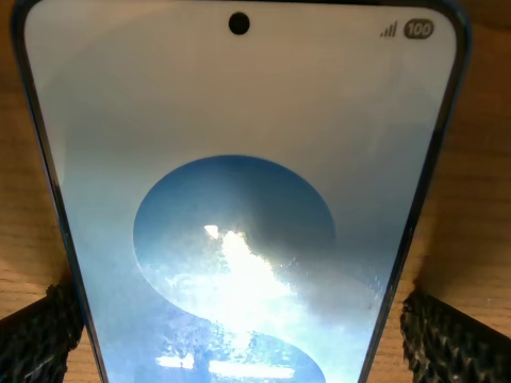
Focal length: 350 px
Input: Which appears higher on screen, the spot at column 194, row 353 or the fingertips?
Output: the fingertips
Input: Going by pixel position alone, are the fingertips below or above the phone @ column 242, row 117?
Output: below
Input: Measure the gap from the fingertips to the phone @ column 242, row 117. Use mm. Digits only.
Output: 58
